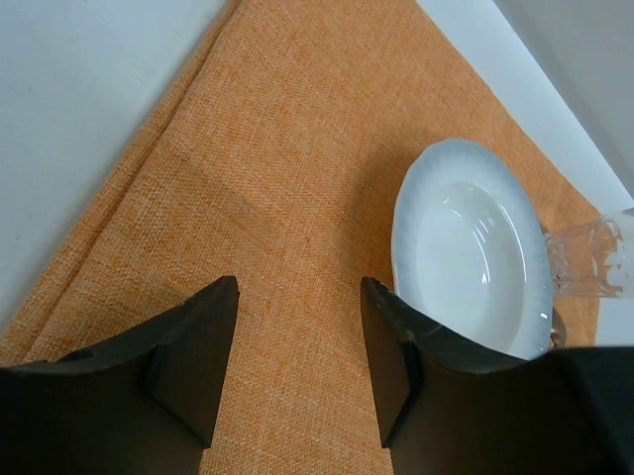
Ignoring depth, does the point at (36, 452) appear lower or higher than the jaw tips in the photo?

lower

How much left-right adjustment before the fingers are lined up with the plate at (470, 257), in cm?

right 12.0 cm

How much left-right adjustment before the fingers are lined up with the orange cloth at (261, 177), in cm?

left 2.4 cm

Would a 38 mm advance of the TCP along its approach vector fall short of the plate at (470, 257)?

yes

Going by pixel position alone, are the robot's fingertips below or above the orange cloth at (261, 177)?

below

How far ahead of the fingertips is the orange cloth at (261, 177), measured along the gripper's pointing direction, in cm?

7.3 cm

